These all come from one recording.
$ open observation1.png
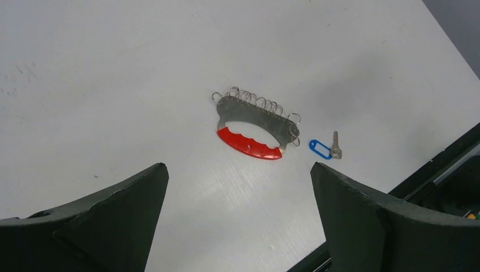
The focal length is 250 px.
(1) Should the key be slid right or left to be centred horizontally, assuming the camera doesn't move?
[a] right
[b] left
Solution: b
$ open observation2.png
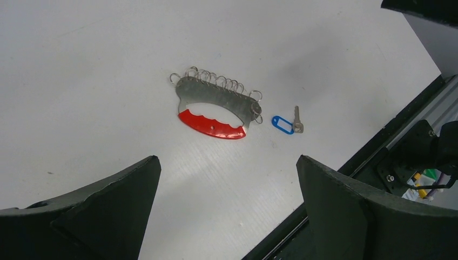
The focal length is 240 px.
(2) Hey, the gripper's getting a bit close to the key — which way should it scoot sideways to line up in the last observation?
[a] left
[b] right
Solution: b
